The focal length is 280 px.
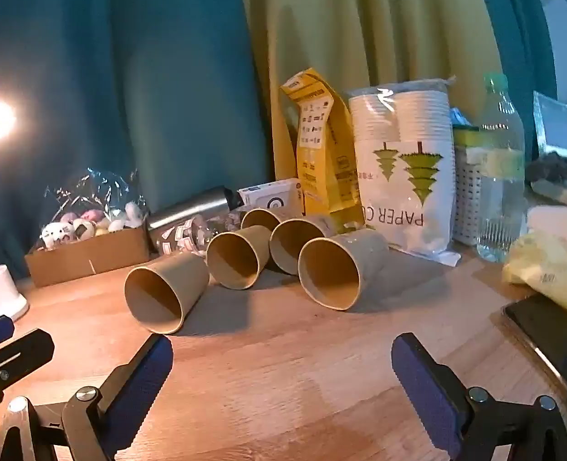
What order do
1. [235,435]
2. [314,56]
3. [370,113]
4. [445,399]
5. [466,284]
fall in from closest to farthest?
[445,399] → [235,435] → [466,284] → [370,113] → [314,56]

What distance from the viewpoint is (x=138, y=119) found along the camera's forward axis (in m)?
0.429

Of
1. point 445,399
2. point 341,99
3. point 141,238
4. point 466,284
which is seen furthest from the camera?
point 141,238

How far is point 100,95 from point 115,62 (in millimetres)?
74

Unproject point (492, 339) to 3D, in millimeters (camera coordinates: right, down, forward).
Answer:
(180, 88, 178)

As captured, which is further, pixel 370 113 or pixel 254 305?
pixel 370 113

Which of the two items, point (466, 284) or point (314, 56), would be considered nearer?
point (466, 284)

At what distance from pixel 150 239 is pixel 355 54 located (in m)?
0.549

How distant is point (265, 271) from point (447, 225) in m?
0.242

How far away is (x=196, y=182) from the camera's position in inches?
19.91

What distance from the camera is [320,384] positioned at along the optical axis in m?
0.179

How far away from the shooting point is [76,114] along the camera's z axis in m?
0.404

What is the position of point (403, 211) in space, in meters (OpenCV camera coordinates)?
(0.152, -0.027, 0.335)

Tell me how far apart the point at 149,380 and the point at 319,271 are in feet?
0.737

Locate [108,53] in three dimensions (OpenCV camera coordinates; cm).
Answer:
(-34.7, -36.9, 40.1)

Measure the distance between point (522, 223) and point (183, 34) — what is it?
60.7 cm

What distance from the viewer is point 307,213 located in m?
0.537

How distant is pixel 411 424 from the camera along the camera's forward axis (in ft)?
0.432

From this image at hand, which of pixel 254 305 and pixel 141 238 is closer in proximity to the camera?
pixel 254 305

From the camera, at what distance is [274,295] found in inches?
11.93

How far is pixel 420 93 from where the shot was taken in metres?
0.276

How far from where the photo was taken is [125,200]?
0.469m

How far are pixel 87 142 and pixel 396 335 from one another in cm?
59.0
